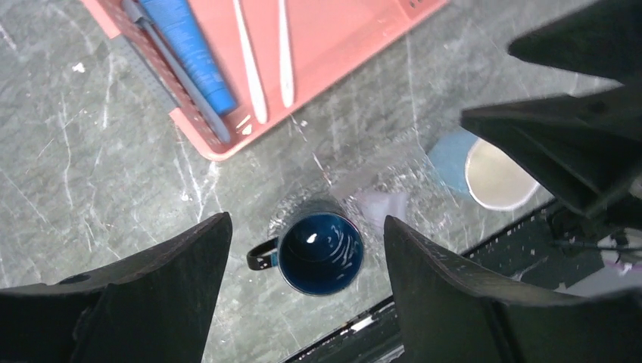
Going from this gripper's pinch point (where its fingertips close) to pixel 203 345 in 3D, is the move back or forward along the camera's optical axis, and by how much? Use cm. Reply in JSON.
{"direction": "back", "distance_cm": 3.5}

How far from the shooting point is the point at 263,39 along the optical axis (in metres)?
0.378

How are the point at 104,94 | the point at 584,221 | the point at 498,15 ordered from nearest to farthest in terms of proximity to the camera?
the point at 104,94 → the point at 498,15 → the point at 584,221

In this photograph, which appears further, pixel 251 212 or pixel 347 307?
pixel 347 307

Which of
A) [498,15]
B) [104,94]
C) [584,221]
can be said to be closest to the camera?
[104,94]

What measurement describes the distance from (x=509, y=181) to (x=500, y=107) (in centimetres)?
21.4

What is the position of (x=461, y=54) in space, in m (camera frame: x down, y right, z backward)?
(-0.164, 0.178, -0.410)

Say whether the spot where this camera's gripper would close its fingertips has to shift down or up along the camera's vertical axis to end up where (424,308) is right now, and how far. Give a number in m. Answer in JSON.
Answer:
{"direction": "down", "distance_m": 0.017}

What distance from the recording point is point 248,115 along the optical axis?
386 millimetres

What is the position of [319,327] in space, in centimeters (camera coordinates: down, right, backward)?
(19.2, -0.1, -43.4)

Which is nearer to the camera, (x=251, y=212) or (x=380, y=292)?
(x=251, y=212)

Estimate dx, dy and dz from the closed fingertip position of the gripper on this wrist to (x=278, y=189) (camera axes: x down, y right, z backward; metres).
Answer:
(-0.010, -0.045, -0.256)

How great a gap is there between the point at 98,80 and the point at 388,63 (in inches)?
13.34

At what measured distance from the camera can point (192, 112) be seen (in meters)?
0.334

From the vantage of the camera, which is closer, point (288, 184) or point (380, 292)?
point (288, 184)

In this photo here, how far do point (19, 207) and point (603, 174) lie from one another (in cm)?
52.8

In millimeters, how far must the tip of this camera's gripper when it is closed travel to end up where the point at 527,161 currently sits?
125

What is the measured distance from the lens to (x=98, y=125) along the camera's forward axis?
373mm

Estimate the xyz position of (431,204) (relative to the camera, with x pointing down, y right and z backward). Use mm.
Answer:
(28, 146, -430)

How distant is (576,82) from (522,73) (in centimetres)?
7.9

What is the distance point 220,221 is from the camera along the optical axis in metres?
0.133

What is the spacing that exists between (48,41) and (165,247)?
40.0 centimetres

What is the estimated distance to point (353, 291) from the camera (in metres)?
0.433

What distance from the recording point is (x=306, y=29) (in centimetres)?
38.2

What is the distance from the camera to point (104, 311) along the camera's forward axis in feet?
0.202

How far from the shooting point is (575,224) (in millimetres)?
446

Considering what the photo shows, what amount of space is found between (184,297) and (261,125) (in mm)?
310
